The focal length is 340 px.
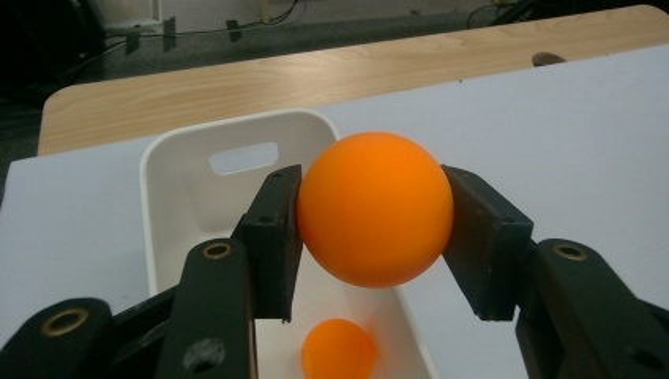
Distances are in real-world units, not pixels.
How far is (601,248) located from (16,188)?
45.6cm

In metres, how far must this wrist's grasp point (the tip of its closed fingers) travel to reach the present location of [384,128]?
0.22

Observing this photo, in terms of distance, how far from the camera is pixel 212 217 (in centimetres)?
23.3

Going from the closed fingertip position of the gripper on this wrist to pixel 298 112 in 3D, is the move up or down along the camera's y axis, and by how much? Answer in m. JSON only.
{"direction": "up", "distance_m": 0.044}

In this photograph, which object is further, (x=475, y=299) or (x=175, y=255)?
(x=175, y=255)

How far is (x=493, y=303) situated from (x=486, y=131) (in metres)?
0.28

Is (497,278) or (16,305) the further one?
(16,305)

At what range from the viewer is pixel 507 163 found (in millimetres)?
306

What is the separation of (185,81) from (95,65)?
138.5 centimetres

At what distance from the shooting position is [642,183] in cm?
30.4

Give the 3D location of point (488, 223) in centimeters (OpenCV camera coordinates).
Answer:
(3.4, 0.7, 7.5)

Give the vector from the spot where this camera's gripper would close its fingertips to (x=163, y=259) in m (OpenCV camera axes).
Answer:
(-0.087, 0.029, 0.041)

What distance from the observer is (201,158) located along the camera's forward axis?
0.630 ft

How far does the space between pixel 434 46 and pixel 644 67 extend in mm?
239

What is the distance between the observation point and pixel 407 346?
0.463ft

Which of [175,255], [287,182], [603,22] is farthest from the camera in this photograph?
[603,22]

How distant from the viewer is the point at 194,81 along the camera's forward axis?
356mm

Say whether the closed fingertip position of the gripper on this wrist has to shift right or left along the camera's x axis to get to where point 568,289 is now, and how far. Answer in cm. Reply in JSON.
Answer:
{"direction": "right", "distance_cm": 3.1}

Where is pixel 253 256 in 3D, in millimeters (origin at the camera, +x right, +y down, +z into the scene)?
(-18, 15, 76)

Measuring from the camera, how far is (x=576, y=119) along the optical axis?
0.34 metres

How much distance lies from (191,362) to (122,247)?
0.23 meters

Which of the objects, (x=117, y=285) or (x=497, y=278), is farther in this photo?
(x=117, y=285)

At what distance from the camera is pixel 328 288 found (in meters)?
0.23

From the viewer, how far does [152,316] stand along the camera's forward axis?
6.7 centimetres

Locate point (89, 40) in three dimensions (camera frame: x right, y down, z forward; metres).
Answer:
(-0.985, -0.600, 1.363)

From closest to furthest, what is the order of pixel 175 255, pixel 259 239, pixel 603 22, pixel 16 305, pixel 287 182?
pixel 259 239 < pixel 287 182 < pixel 175 255 < pixel 16 305 < pixel 603 22

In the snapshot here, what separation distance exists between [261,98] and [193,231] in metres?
0.17
